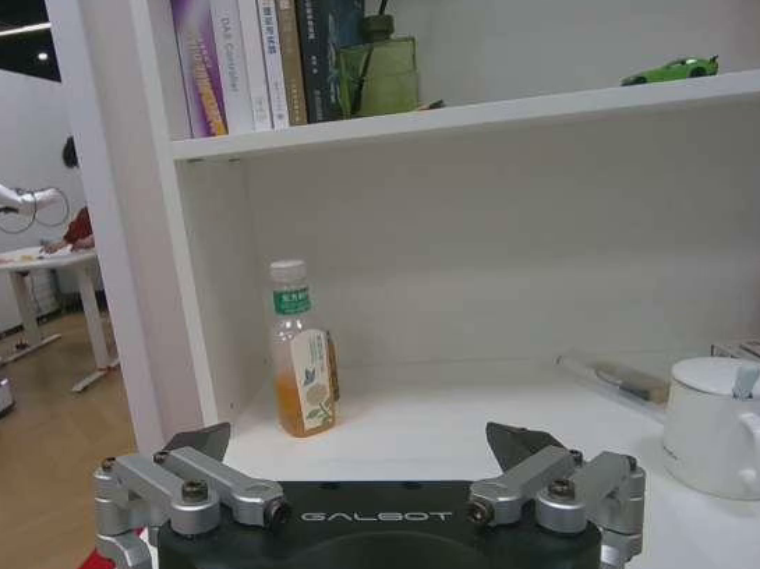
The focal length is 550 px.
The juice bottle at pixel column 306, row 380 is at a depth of 62.5 centimeters.
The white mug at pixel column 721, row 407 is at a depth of 43.9 centimeters.
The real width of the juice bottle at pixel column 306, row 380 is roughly 6.7 centimeters.
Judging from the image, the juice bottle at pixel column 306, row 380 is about 20.4 centimeters long.
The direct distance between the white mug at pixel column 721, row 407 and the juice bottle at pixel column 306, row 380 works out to 39.1 centimeters.
